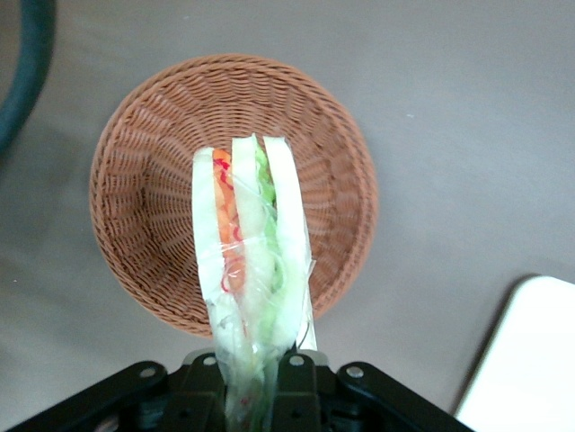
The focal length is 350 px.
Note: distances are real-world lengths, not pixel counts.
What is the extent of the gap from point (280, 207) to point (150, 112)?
0.282 meters

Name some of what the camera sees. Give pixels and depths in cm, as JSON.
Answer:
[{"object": "sandwich", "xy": [250, 261], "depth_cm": 12.3}, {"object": "tray", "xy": [529, 361], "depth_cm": 42.6}, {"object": "reddish-brown basket", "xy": [145, 162], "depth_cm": 38.7}]

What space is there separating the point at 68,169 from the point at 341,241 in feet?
1.077

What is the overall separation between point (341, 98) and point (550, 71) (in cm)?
22.4

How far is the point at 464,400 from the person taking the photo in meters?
0.437

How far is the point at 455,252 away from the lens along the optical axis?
0.410m

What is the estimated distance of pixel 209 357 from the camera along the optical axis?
116mm

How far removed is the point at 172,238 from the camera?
404 mm

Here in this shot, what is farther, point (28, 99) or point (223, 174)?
point (28, 99)

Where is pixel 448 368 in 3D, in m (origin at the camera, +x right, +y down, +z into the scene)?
(0.200, 0.186, 0.436)

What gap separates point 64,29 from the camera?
14.98 inches

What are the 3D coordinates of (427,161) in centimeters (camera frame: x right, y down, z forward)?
(15.5, -6.7, 39.3)

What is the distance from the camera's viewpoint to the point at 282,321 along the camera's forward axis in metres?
0.120

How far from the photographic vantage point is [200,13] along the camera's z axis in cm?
37.4

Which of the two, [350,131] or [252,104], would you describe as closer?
[350,131]

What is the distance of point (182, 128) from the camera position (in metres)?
0.381

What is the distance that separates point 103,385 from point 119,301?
1.226 feet

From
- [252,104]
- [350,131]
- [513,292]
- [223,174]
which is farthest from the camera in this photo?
[513,292]
